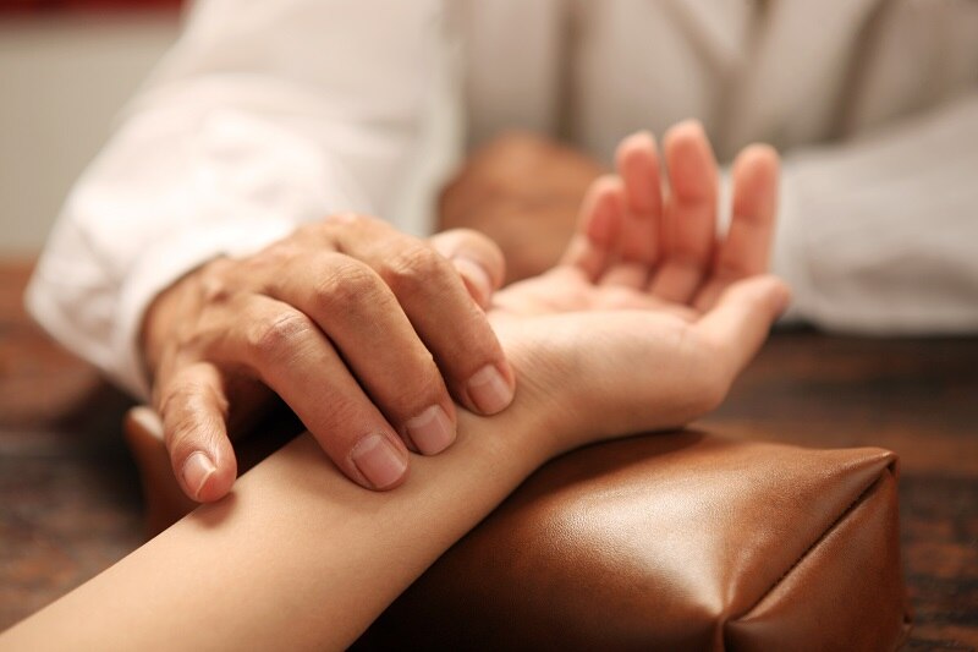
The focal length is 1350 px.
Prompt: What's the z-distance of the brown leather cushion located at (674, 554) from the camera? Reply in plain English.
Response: It's roughly 17.2 in from the lens.

